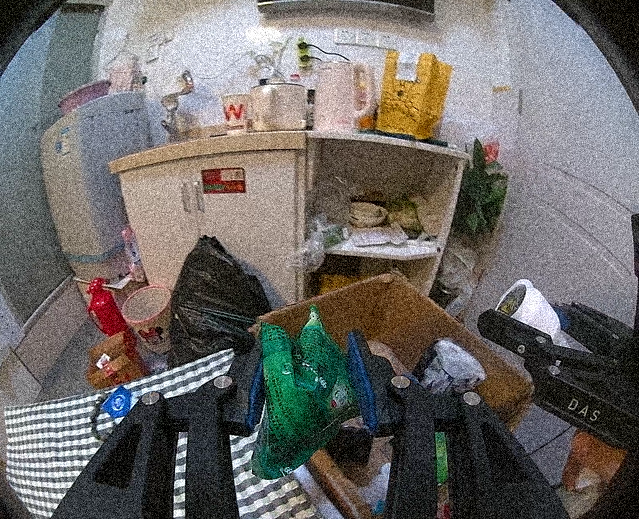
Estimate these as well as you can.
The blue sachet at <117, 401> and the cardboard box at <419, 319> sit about 45.3 cm from each other.
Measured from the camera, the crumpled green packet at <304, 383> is 8.2 cm away.
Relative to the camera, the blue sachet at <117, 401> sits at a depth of 22.6 cm.
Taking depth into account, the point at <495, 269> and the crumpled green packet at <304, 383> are 110.1 cm apart.
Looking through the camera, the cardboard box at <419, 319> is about 33.3 cm away.
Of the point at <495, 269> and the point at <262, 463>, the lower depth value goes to the point at <262, 463>.
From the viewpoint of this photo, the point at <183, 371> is 31.1 cm away.
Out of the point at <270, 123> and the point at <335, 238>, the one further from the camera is the point at <335, 238>.
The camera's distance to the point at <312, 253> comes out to 69.3 cm.
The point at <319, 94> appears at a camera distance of 59.6 cm.
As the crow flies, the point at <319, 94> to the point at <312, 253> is 49.3 cm.
